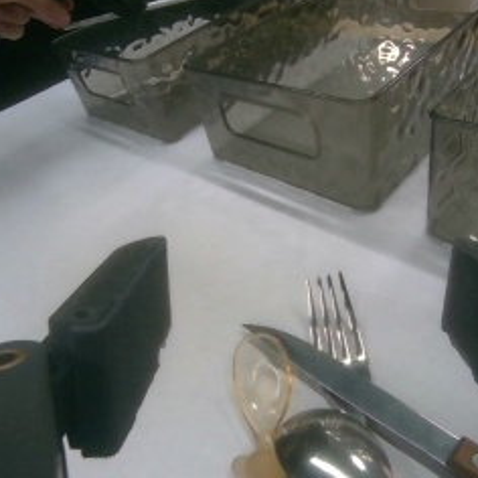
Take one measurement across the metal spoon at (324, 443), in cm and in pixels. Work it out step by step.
True span ≈ 3.9 cm
Opposite edges: (274, 443), (375, 443)
Span in the image = 375 - 274 = 101 px
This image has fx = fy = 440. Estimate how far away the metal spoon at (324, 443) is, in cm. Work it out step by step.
Depth = focal length · true span / span in the image = 440 · 3.9 / 101 = 17.0 cm
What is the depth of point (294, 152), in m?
0.285
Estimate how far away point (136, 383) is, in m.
0.078
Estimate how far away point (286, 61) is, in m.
0.385
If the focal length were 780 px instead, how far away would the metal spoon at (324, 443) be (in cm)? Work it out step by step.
Depth = focal length · true span / span in the image = 780 · 3.9 / 101 = 30.1 cm
